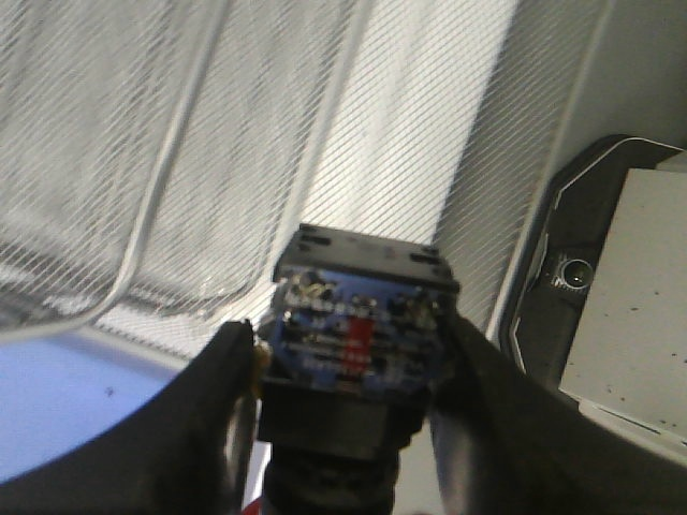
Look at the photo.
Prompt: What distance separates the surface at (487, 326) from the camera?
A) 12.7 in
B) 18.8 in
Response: A

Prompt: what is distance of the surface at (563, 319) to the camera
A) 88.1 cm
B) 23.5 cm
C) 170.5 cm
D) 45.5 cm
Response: A

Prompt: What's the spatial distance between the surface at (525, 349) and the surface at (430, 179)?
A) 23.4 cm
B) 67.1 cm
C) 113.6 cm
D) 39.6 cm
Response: B

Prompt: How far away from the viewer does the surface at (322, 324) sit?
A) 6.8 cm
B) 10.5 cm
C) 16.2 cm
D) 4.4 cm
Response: B

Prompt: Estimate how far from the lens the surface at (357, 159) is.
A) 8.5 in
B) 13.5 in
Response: B

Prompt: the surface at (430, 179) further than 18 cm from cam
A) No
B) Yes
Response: B

